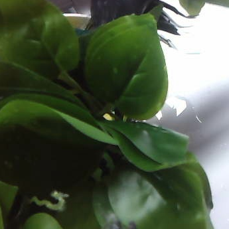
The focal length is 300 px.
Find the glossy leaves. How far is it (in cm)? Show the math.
Location: (127, 66)
Endpoints: (113, 20), (136, 119)
Apparent span = √((136 − 113)² + (119 − 20)²) = 102 px
Real span ≈ 5.1 cm
Depth = focal length × real span ÷ apparent span = 300 × 5.1 ÷ 102 = 15.0 cm
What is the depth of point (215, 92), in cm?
41.5
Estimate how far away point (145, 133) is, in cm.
14.5
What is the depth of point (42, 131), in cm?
12.4
